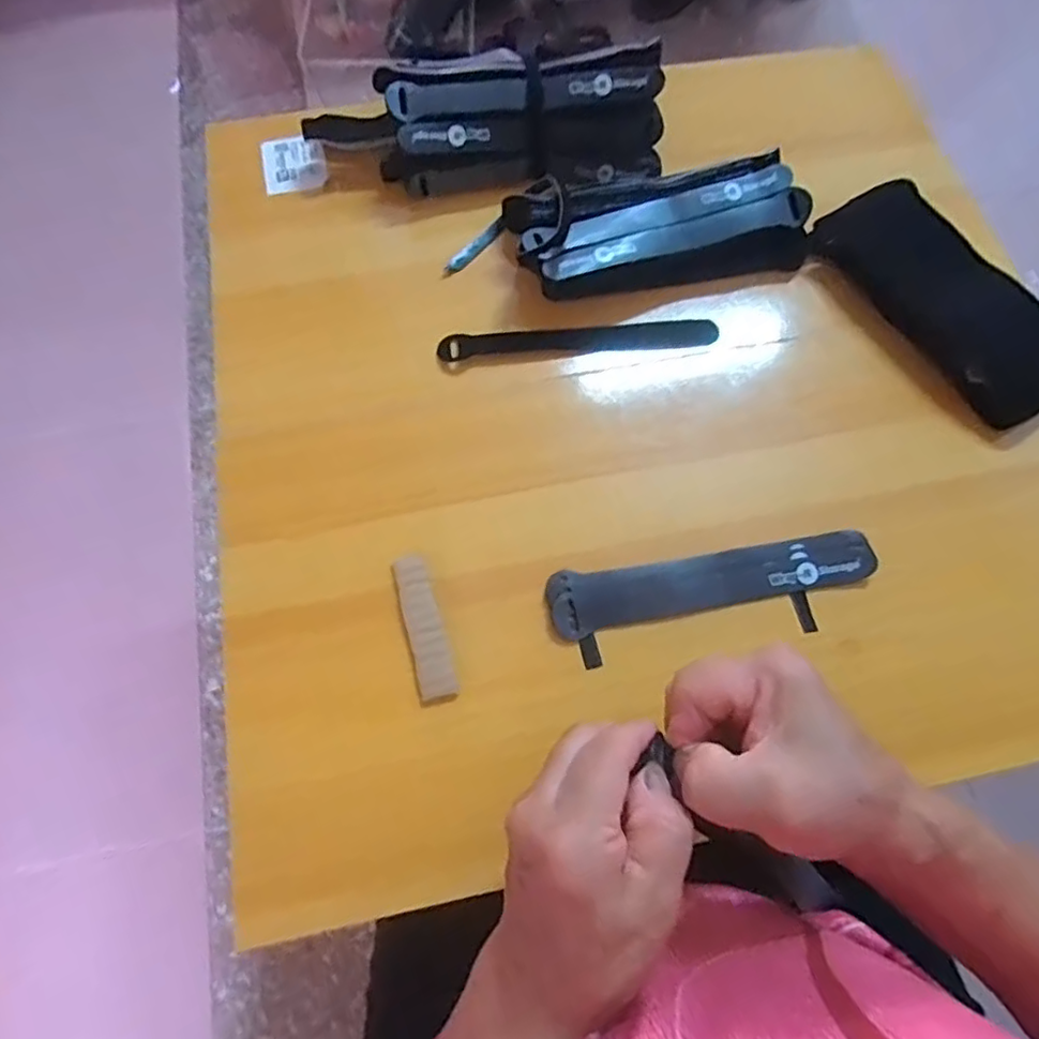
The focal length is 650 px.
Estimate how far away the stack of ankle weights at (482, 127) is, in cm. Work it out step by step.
Endpoints: (301, 134), (659, 95)
Real size ≈ 27.1 cm
Size in pixels = √((659 − 301)² + (134 − 95)²) = 360 px
Depth = focal length × real size ÷ size in pixels = 650 × 27.1 ÷ 360 = 48.9 cm
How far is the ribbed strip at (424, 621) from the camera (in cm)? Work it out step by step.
Endpoints: (408, 556), (442, 701)
Real size ≈ 8.8 cm
Size in pixels = √((442 − 408)² + (701 − 556)²) = 149 px
Depth = focal length × real size ÷ size in pixels = 650 × 8.8 ÷ 149 = 38.4 cm
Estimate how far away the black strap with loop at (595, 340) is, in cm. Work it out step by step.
Endpoints: (436, 351), (719, 333)
Real size ≈ 20.2 cm
Size in pixels = √((719 − 436)² + (351 − 333)²) = 284 px
Depth = focal length × real size ÷ size in pixels = 650 × 20.2 ÷ 284 = 46.2 cm
